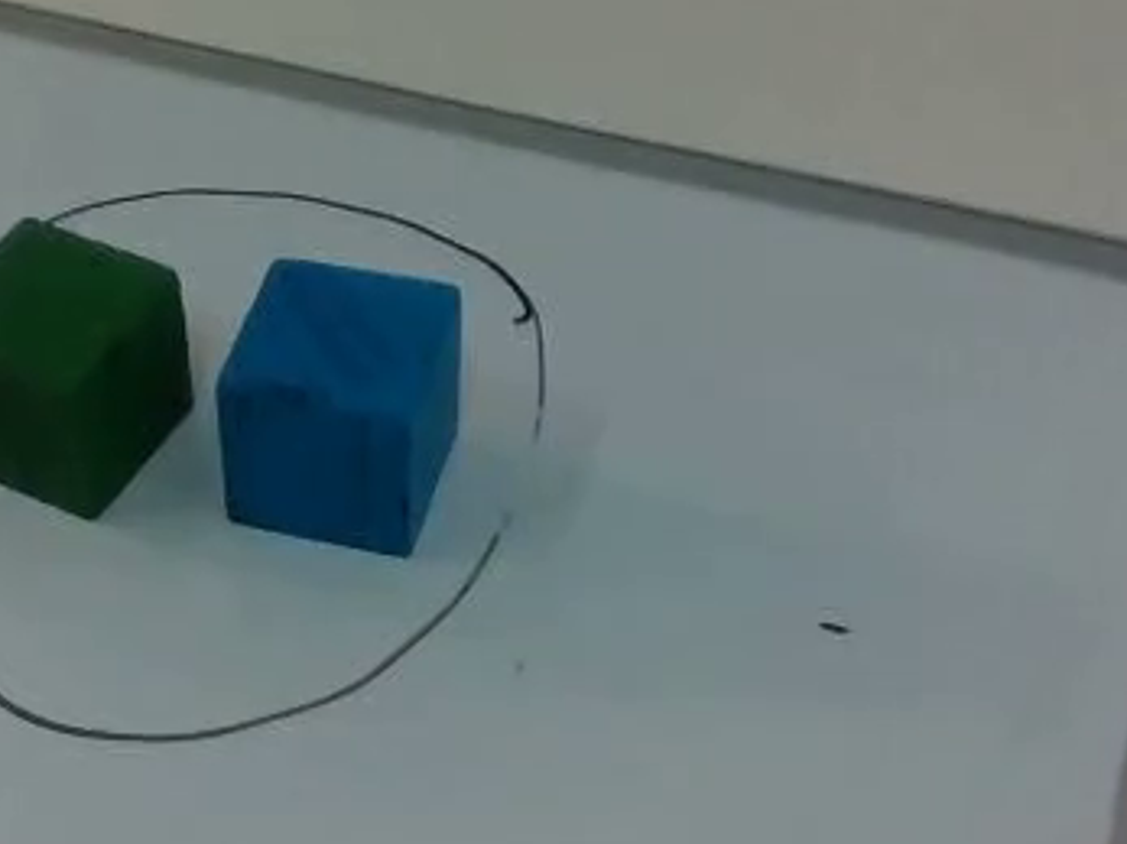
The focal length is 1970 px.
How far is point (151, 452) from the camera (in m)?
0.525
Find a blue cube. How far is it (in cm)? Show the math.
Location: (339, 404)
Edge pixels: (315, 540), (360, 271)
Size in the image = sqrt((360 - 315)^2 + (540 - 271)^2) = 273 px
True size ≈ 6.9 cm
Depth = focal length * true size / size in the image = 1970 * 6.9 / 273 = 49.8 cm
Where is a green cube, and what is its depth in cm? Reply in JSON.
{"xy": [56, 361], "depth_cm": 48.4}
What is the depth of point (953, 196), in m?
0.599
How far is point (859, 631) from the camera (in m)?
0.483
